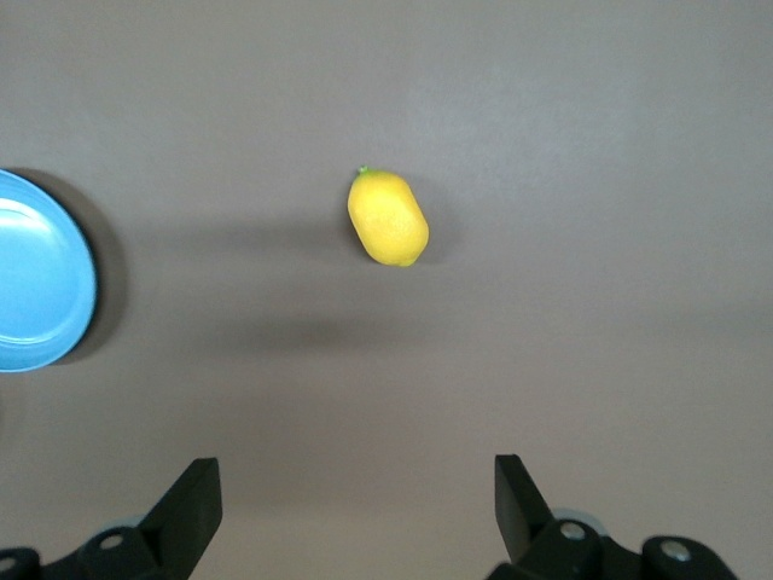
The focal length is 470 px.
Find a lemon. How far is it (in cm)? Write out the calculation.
Pixel: (384, 212)
Opposite edges: (362, 166), (409, 264)
Span in the image = sqrt((409 - 362)**2 + (264 - 166)**2) = 109 px
Real span ~ 9.6 cm
Distance from the camera = focal length * real span / span in the image = 470 * 9.6 / 109 = 41.4 cm
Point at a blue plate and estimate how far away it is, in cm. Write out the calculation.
Pixel: (46, 265)
Opposite edges: (48, 196), (48, 364)
Span in the image = 364 - 196 = 168 px
Real span ~ 16.6 cm
Distance from the camera = focal length * real span / span in the image = 470 * 16.6 / 168 = 46.4 cm
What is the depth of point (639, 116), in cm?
40.6
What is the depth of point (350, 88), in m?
0.41
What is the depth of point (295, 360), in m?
0.47
